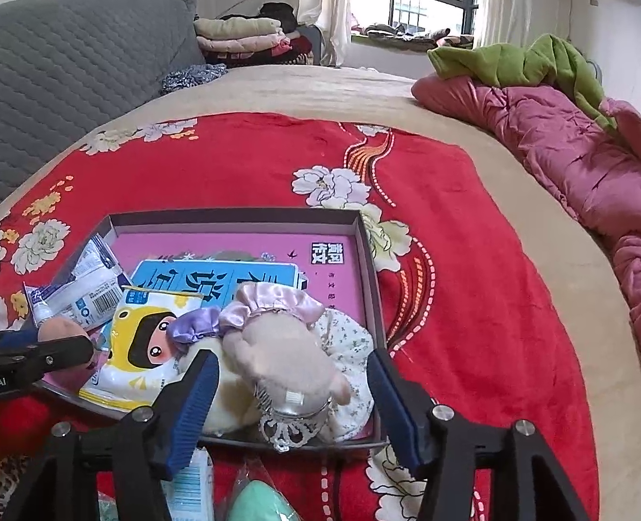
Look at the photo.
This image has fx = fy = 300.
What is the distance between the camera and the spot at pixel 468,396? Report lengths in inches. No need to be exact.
roughly 8in

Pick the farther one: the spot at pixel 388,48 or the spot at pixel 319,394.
the spot at pixel 388,48

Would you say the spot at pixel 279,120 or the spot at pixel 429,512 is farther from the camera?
the spot at pixel 279,120

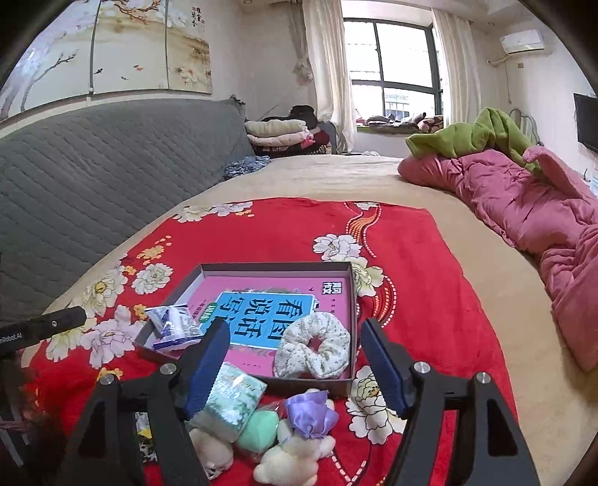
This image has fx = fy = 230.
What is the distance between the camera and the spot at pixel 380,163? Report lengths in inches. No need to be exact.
roughly 52in

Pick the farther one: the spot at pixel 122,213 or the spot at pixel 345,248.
the spot at pixel 122,213

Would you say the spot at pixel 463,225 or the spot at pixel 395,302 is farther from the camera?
the spot at pixel 463,225

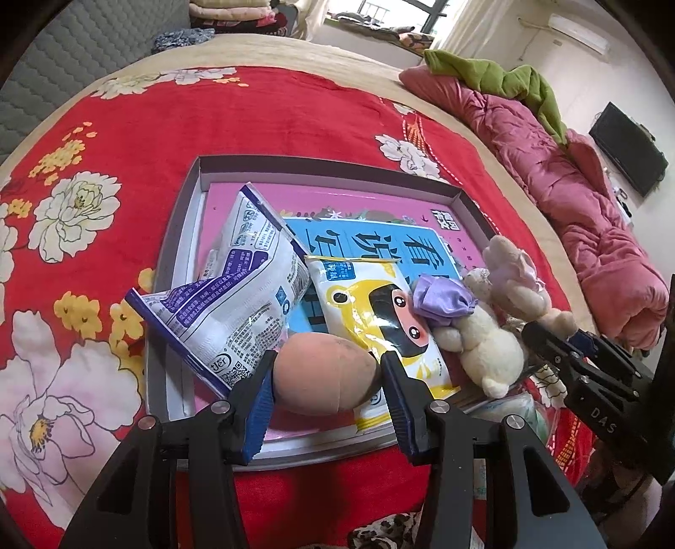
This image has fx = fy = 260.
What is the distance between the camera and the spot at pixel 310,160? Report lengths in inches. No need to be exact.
roughly 9in

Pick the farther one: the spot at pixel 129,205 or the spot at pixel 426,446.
the spot at pixel 129,205

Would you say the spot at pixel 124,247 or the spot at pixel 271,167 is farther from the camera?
the spot at pixel 271,167

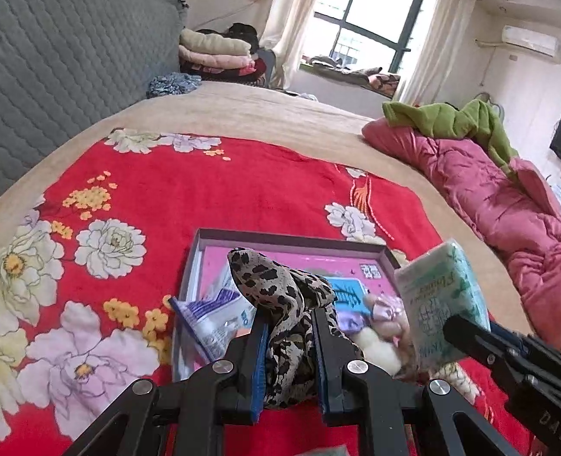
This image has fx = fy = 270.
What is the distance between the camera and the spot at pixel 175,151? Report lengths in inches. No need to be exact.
roughly 22in

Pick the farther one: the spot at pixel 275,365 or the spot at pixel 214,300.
the spot at pixel 214,300

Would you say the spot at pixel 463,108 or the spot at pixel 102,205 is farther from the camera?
the spot at pixel 463,108

